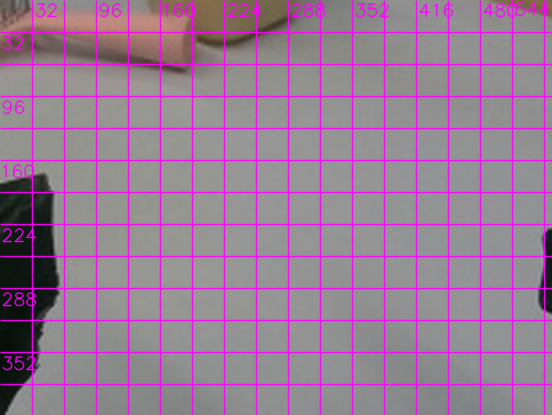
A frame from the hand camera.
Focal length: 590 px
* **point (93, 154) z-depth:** 26.8 cm
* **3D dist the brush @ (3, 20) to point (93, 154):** 14.5 cm
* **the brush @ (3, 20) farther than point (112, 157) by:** 7.8 cm
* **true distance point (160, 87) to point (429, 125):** 14.4 cm
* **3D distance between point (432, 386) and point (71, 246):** 13.7 cm
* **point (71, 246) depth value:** 22.2 cm
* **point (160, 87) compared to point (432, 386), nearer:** point (432, 386)
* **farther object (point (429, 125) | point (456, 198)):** point (429, 125)
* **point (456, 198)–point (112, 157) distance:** 15.4 cm
